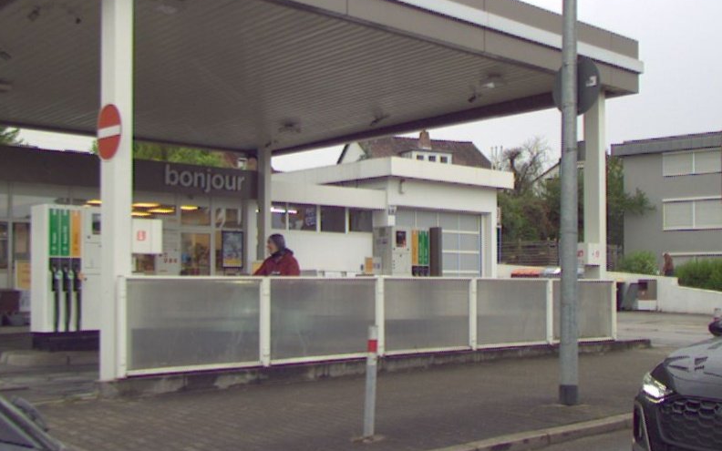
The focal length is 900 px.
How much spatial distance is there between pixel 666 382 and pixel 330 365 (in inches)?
212

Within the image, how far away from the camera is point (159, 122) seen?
19478 millimetres

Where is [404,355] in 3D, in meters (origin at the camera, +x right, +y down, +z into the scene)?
(0.56, 1.64, 11.88)

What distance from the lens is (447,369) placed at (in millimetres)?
11821

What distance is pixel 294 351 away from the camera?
1070 centimetres

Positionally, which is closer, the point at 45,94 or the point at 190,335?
the point at 190,335

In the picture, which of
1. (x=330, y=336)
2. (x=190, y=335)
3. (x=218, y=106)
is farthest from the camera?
(x=218, y=106)

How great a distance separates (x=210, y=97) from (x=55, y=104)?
3.11m

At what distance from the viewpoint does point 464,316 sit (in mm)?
12910

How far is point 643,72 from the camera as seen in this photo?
16.2 m

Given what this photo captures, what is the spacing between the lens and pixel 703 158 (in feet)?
183

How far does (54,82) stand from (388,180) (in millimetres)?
12097

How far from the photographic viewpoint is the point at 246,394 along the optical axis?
9.43 metres

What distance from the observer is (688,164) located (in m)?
56.2

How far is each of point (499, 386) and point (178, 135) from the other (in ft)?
42.3

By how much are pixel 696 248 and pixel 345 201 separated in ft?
121

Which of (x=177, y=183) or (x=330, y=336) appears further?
(x=177, y=183)

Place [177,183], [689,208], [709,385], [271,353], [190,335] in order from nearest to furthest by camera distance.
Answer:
1. [709,385]
2. [190,335]
3. [271,353]
4. [177,183]
5. [689,208]

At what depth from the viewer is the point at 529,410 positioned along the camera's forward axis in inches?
338

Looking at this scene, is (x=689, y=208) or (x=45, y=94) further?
(x=689, y=208)

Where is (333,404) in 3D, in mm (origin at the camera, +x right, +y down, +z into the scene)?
(-277, 1677, 8748)

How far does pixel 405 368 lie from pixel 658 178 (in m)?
48.9

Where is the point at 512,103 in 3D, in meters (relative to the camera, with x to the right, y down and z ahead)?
(2.93, -2.27, 17.96)
